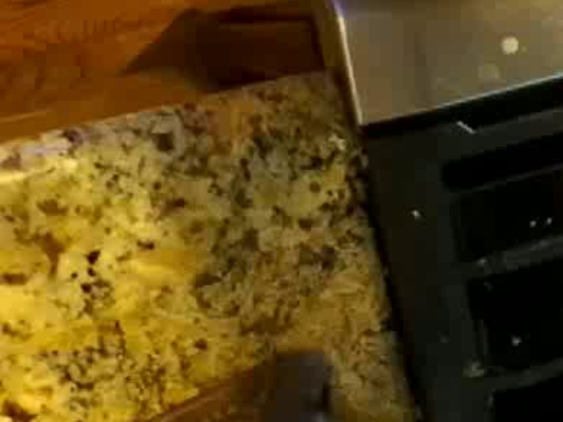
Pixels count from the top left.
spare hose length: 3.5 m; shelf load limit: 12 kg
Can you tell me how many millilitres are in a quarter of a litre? 250 millilitres
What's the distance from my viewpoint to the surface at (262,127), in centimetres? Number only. 49.8
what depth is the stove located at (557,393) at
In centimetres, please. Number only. 52.9
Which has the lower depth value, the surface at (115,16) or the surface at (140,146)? surface at (140,146)
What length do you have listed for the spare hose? The spare hose is listed as 3.5 m long.
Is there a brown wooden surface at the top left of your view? Yes, there is a brown wooden surface there.
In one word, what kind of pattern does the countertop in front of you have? Speckled
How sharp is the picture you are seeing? Blurry and low resolution
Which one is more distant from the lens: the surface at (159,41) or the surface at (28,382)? surface at (159,41)
